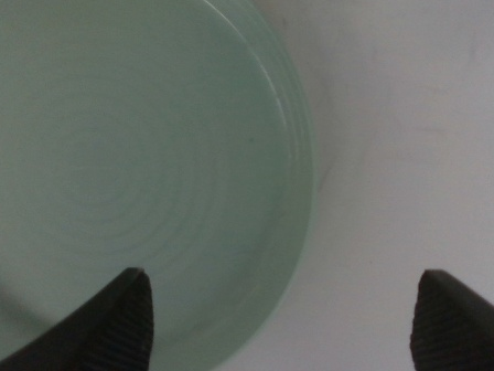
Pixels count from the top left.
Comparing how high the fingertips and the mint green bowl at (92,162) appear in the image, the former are lower.
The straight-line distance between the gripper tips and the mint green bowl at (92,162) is 11.4 centimeters.
